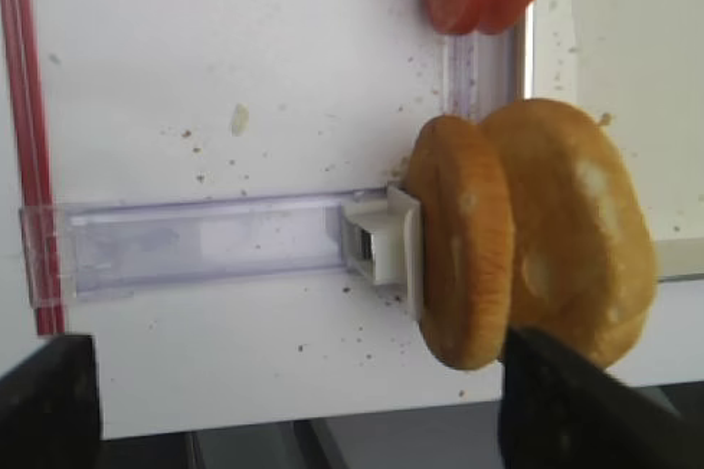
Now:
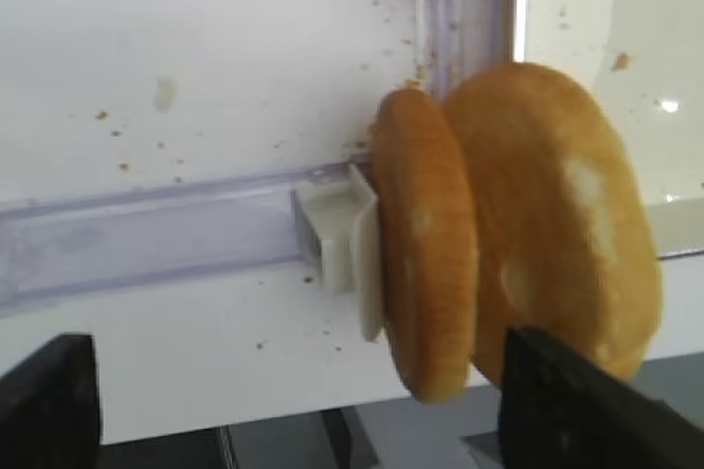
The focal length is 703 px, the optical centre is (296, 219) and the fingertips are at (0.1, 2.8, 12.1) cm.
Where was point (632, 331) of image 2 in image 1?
[635, 297]
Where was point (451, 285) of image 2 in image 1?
[494, 252]
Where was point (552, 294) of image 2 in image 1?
[567, 274]
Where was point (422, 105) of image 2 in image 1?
[461, 123]
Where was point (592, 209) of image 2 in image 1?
[600, 198]
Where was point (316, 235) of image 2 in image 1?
[365, 236]
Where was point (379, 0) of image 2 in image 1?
[413, 58]
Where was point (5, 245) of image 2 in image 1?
[95, 237]
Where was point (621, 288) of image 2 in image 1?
[625, 259]
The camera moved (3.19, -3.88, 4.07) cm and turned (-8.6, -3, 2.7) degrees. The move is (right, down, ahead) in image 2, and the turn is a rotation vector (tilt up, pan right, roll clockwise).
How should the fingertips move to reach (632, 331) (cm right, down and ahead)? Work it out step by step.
Match in image 1: (635, 297)
Lens distortion: small
With the camera's turn undone = (635, 297) rotated by (8.6, 3, -2.7) degrees = (681, 175)
Parallax in y = 175 - 331 = -156 px
Pixels from centre = 175 - 219 = -44 px
Depth = (focal length * move down - pixels from centre * move ahead) / parallax = (703 * (-3.88) - (-44) * 4.07) / (-156) = (-2727.64 - (-179.08)) / (-156) = -2548.56 / (-156) = 16.3 cm
Right of the camera = (x - centre x) * depth / focal length = (632 - 296) * 16.3 / 703 = 7.8 cm
Down from the camera = (y - centre y) * depth / focal length = (331 - 219) * 16.3 / 703 = 2.6 cm
Offset = (right, down, depth) - fingertips = (7.8, 2.6, 16.3) - (0.1, 2.8, 12.1) = (7.7, -0.2, 4.2) cm
Would closing now pinch that exact spot? no
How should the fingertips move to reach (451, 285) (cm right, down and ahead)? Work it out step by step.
Match in image 1: (494, 252)
Lens distortion: small
With the camera's turn undone = (494, 252) rotated by (8.6, 3, -2.7) degrees = (534, 135)
Parallax in y = 135 - 285 = -150 px
Pixels from centre = 135 - 219 = -84 px
Depth = (focal length * move down - pixels from centre * move ahead) / parallax = (703 * (-3.88) - (-84) * 4.07) / (-150) = (-2727.64 - (-341.88)) / (-150) = -2385.76 / (-150) = 15.9 cm
Right of the camera = (x - centre x) * depth / focal length = (451 - 296) * 15.9 / 703 = 3.5 cm
Down from the camera = (y - centre y) * depth / focal length = (285 - 219) * 15.9 / 703 = 1.5 cm
Offset = (right, down, depth) - fingertips = (3.5, 1.5, 15.9) - (0.1, 2.8, 12.1) = (3.4, -1.3, 3.8) cm
Would closing now pinch that exact spot? no
